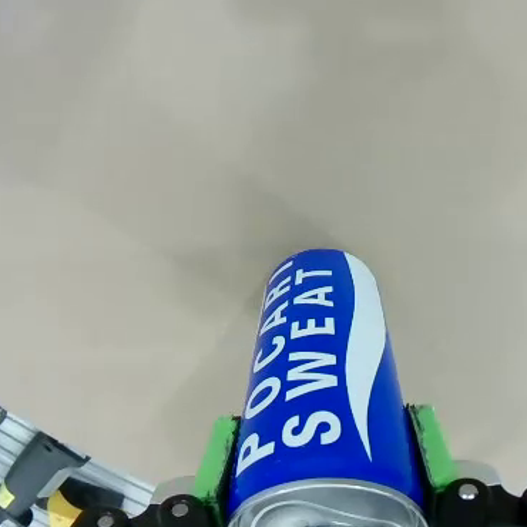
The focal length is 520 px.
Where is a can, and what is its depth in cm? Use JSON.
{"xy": [326, 487], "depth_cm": 11.0}
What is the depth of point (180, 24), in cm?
17.9
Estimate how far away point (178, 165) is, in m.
0.21
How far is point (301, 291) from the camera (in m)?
0.19
